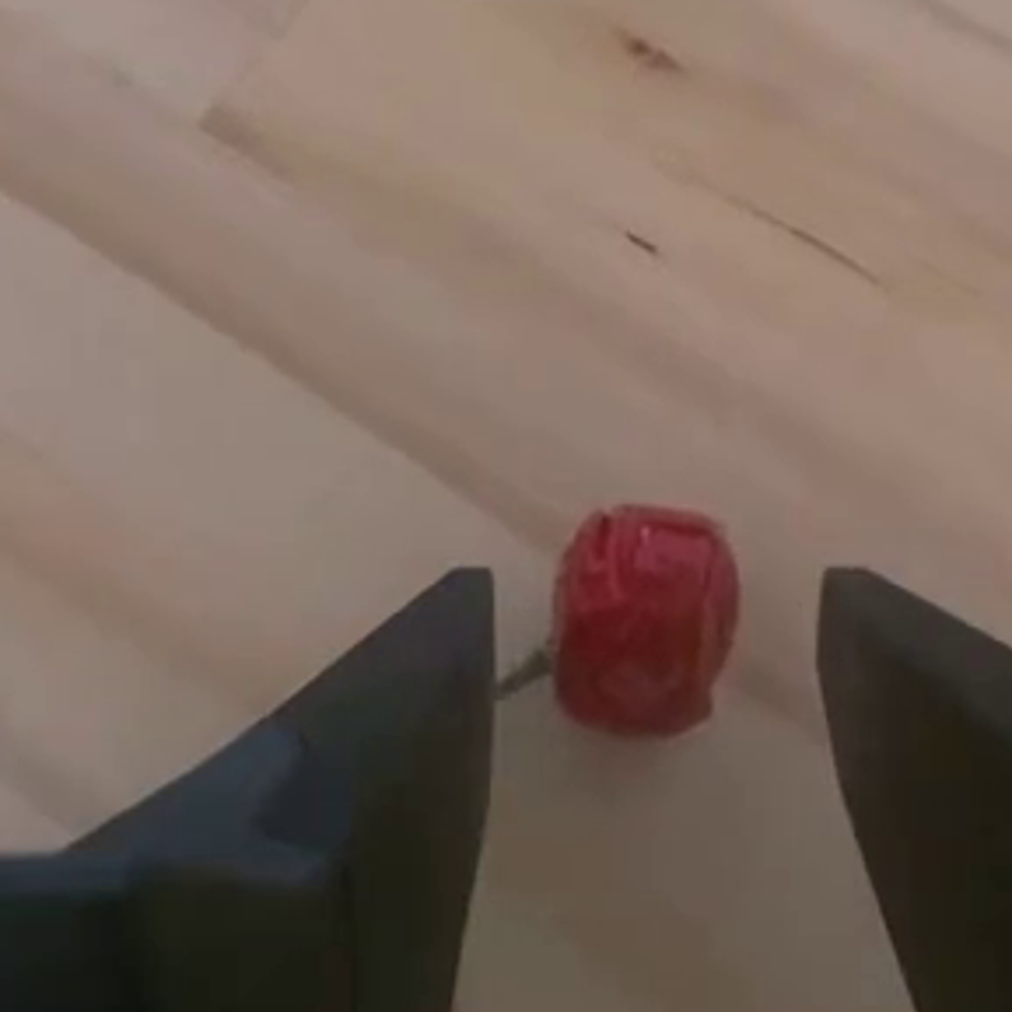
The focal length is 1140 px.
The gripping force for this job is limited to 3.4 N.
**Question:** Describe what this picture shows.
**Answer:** A small, shiny red rounded object sits on a light wooden surface between two dark gripper jaws.

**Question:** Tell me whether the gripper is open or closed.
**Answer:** The gripper is open.

**Question:** I want to know how far the small red berry at <646, 618> is from the camera.
**Answer:** 11.6 cm

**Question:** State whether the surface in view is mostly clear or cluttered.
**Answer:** Mostly clear

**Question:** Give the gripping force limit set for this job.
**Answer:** The gripping force limit is 3.4 N.

**Question:** To grasp the small red berry at <646, 618>, what opening width is needed?
**Answer:** 2.0 cm

